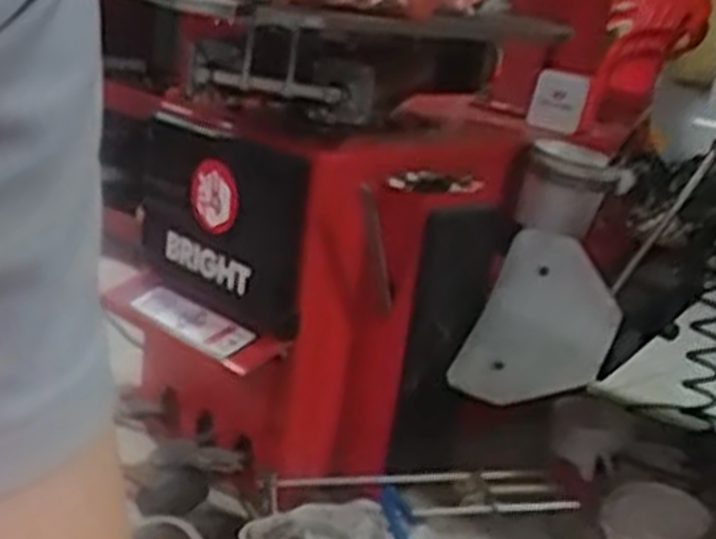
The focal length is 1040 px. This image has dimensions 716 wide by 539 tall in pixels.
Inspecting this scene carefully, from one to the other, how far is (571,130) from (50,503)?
124.7cm

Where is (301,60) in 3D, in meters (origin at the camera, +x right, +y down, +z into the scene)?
(-0.066, -0.239, 1.197)

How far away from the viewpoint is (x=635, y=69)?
2.408 meters

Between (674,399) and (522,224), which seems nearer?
(522,224)

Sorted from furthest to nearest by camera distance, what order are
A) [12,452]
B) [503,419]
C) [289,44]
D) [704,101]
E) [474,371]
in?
[704,101]
[503,419]
[474,371]
[289,44]
[12,452]

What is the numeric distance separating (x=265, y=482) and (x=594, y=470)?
0.445 metres

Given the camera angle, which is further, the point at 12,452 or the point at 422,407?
the point at 422,407

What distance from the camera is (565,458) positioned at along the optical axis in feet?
4.720

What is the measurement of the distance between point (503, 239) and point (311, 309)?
0.263 meters

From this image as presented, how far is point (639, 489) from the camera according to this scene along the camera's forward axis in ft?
4.460

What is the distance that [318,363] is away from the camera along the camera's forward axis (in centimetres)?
134.4

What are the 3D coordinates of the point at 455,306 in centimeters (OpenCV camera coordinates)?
(12.1, 4.7, 132.0)

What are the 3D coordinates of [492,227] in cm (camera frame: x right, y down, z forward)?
(17.1, -5.4, 136.4)

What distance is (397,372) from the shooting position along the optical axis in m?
1.320

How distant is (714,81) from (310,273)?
62.21 inches

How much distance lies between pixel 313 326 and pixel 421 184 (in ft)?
0.740

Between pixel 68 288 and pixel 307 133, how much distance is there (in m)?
0.993

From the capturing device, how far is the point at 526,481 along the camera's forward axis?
1.355 metres

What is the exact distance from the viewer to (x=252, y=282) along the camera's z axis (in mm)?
1329

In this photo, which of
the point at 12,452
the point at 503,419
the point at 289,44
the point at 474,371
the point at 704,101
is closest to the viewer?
the point at 12,452

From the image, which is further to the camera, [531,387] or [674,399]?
[674,399]

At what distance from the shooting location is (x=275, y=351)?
1331 mm

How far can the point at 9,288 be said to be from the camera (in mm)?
236
